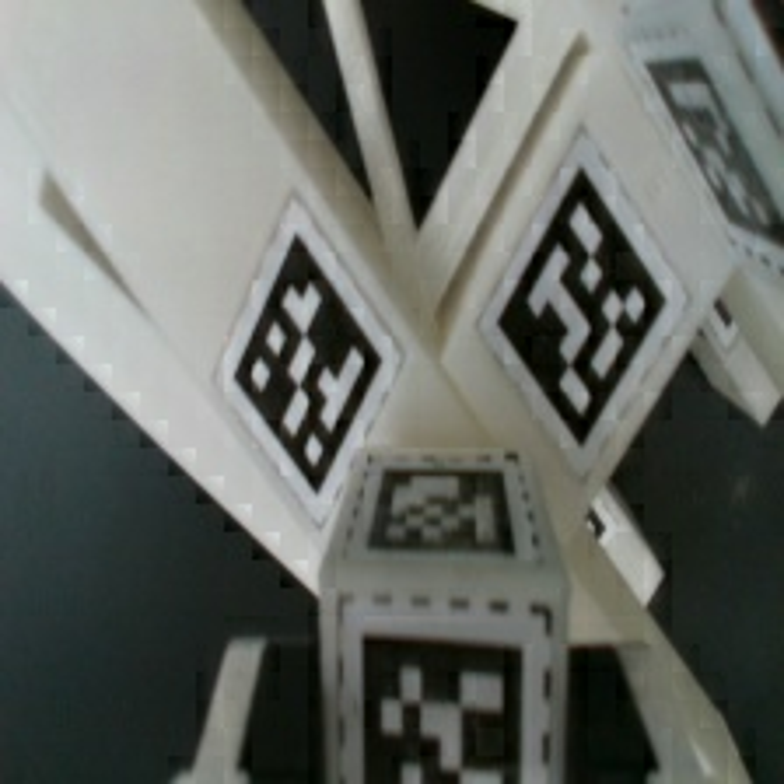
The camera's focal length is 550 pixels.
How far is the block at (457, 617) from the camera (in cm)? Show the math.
Actual size ≈ 2.9 cm
Endpoints: (323, 617), (565, 617)
Size in the image = 565 - 323 = 242 px
Distance from the camera = focal length * actual size / size in the image = 550 * 2.9 / 242 = 6.6 cm
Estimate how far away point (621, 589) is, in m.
0.112
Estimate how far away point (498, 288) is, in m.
0.097
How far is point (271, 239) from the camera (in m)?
0.099
